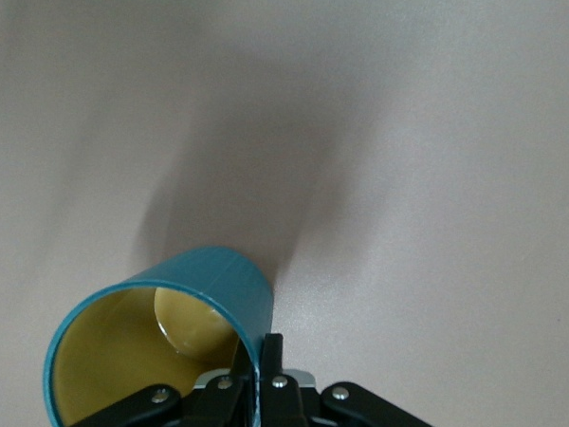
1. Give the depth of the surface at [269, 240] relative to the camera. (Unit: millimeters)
216
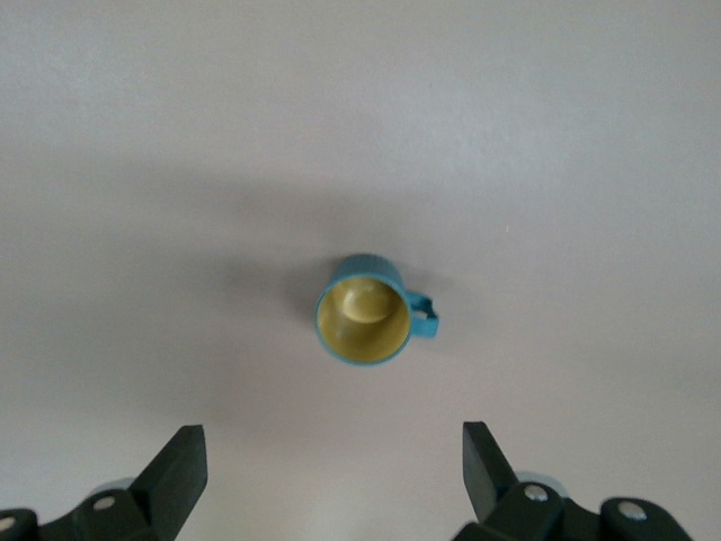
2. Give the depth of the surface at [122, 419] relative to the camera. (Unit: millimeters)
504
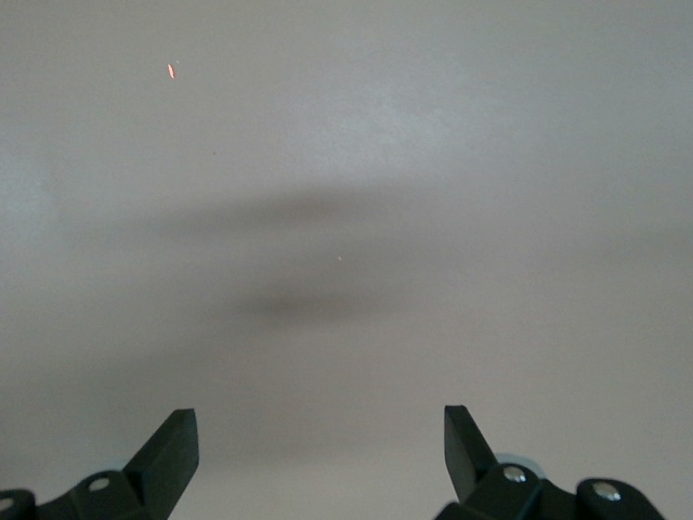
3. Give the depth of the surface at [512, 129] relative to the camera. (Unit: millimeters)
389
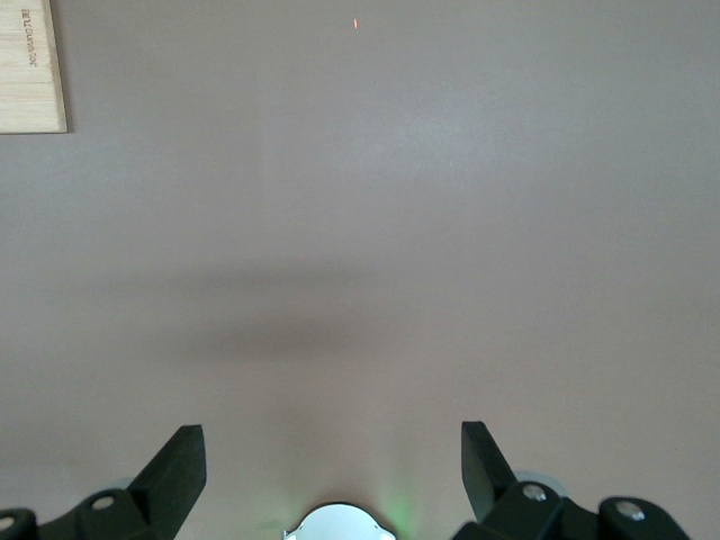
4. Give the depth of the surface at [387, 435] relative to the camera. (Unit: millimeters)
697
